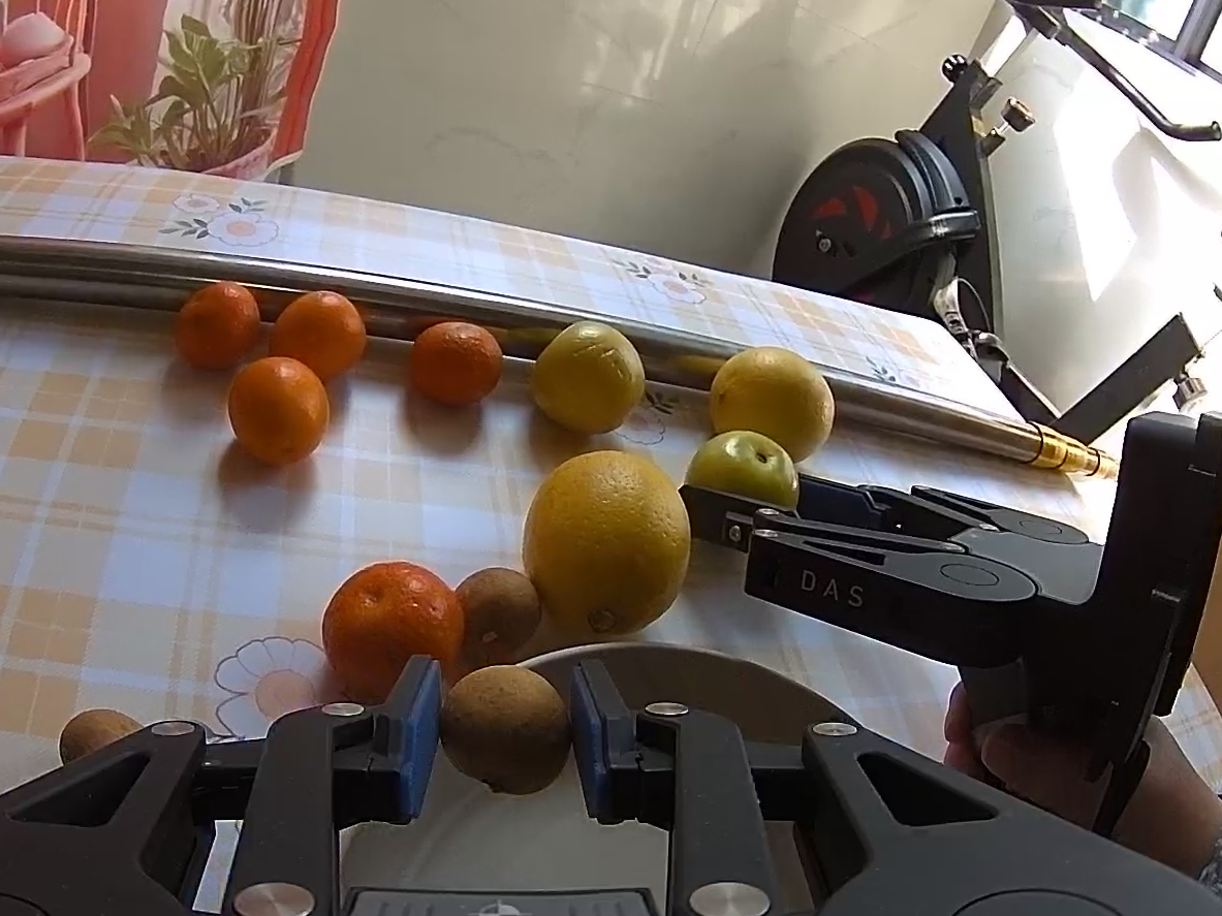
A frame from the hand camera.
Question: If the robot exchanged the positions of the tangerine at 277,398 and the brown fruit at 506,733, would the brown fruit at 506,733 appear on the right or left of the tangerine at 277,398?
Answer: Left

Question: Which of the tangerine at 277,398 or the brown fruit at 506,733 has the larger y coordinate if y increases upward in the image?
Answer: The tangerine

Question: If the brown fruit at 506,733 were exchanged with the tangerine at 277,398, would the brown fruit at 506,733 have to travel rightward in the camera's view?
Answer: No

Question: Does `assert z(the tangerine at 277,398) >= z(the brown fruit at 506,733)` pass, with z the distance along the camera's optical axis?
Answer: Yes

